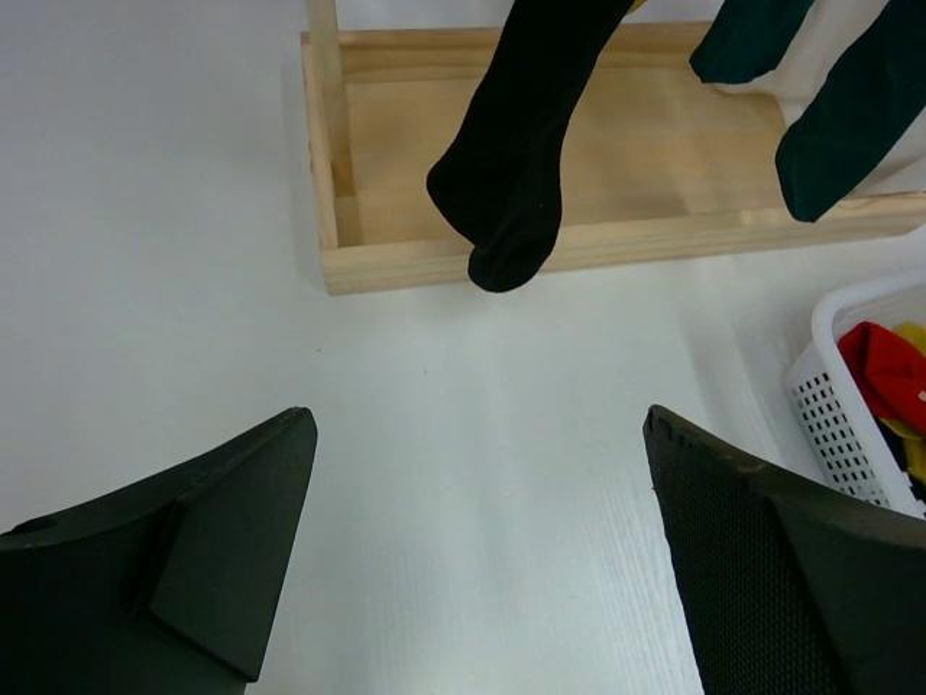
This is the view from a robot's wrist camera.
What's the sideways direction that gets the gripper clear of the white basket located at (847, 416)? left
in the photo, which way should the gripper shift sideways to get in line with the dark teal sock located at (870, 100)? right
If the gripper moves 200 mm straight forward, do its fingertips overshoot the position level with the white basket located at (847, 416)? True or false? true
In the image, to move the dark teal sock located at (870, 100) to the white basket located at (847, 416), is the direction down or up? down
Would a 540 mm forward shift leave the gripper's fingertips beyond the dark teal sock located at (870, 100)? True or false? true
